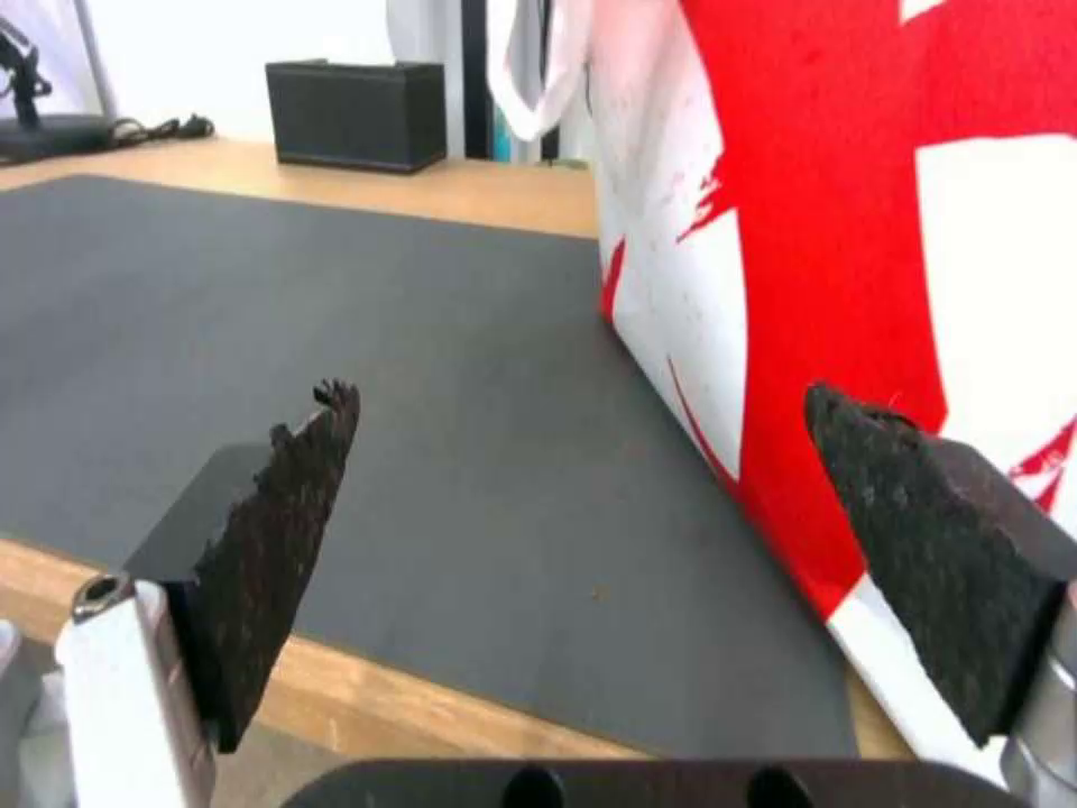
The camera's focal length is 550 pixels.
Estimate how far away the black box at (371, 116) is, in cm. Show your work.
Physical span ≈ 22.9 cm
Edges: (271, 114), (444, 118)
Span in pixels = √((444 - 271)² + (118 - 114)²) = 173 px
Depth = focal length × physical span / span in pixels = 550 × 22.9 / 173 = 72.8 cm
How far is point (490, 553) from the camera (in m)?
0.235
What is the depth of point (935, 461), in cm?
9.3
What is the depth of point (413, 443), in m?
0.291
